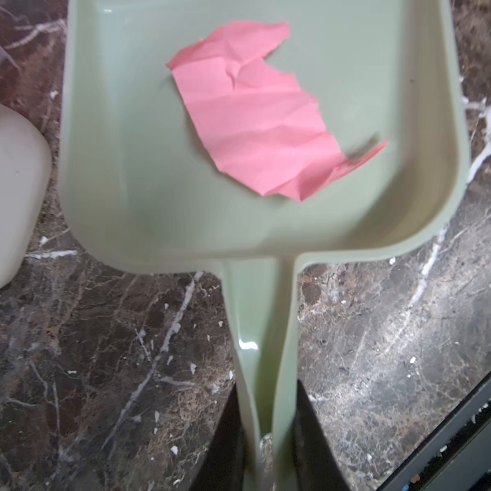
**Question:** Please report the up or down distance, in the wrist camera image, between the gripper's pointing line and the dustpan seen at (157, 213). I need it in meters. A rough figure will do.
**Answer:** up by 0.05 m

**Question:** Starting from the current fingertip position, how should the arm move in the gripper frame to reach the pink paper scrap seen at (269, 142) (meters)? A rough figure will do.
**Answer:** right by 0.00 m; up by 0.07 m; forward by 0.05 m

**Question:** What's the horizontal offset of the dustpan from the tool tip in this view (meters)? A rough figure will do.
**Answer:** left by 0.04 m

